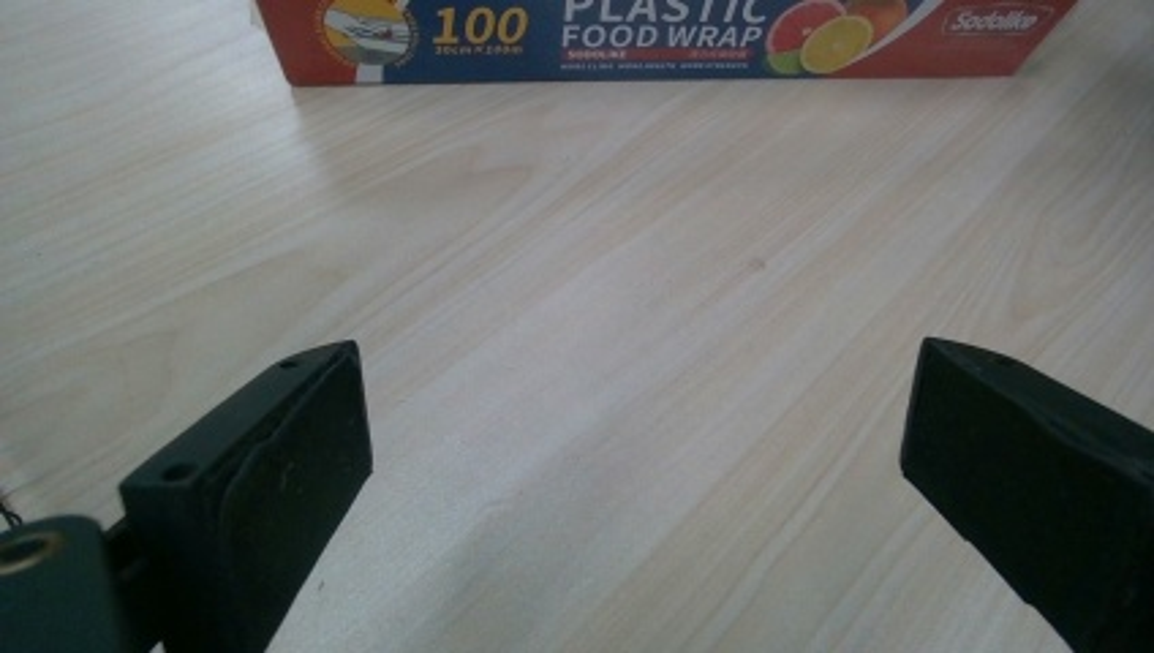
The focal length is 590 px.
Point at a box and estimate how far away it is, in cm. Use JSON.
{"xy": [347, 42], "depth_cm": 22.3}
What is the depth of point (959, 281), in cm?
22.4
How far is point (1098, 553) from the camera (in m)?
0.063
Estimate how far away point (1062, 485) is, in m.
0.066
